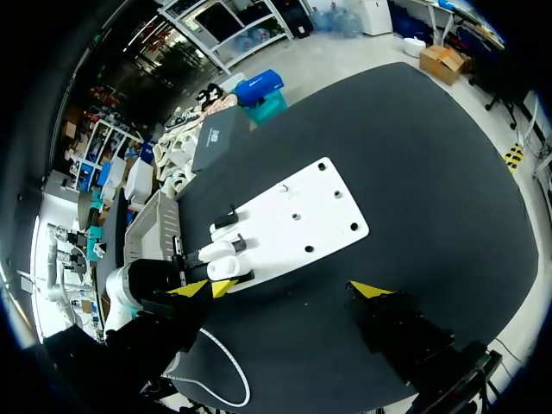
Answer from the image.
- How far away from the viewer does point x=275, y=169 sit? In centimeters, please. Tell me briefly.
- In this image, the depth of point x=275, y=169 is roughly 36.7 cm.
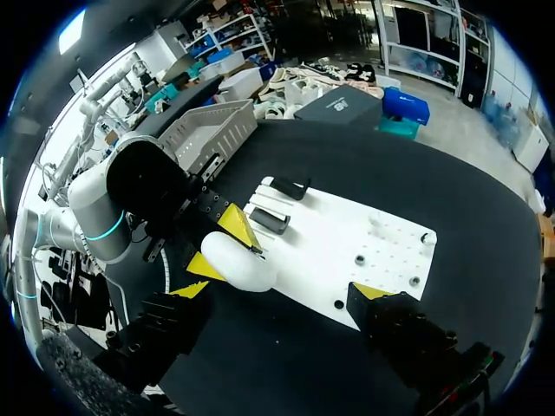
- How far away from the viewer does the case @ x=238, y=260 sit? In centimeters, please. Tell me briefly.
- In this image, the depth of the case @ x=238, y=260 is roughly 10.5 cm.
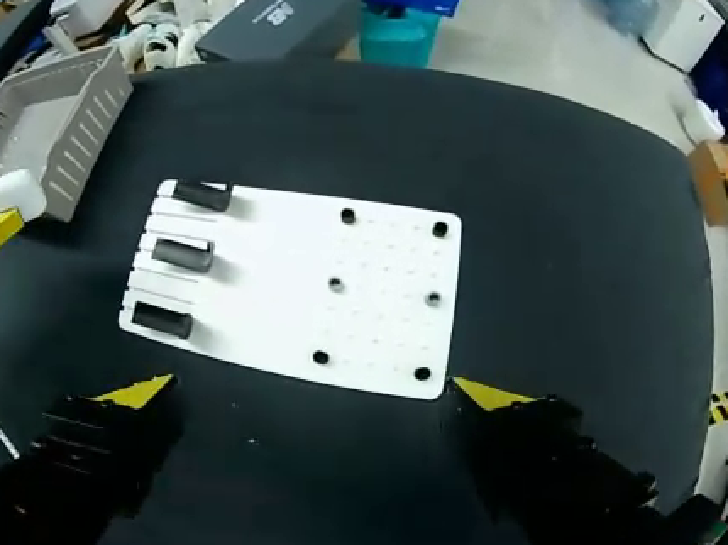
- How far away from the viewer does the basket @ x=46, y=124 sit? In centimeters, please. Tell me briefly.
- In this image, the depth of the basket @ x=46, y=124 is roughly 36.7 cm.
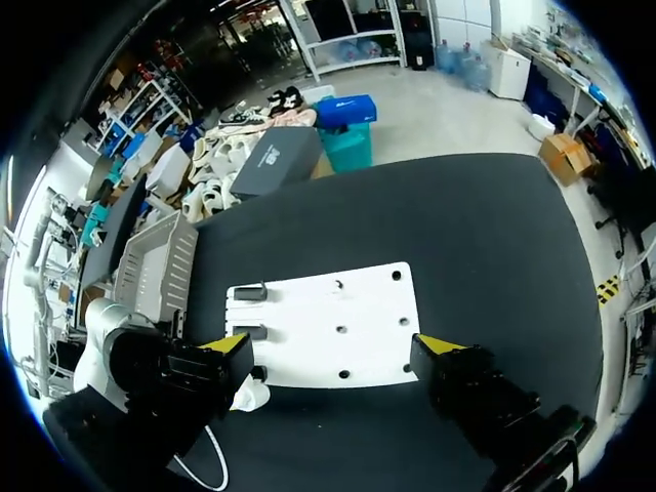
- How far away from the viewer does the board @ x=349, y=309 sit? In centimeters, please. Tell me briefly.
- In this image, the depth of the board @ x=349, y=309 is roughly 28.0 cm.
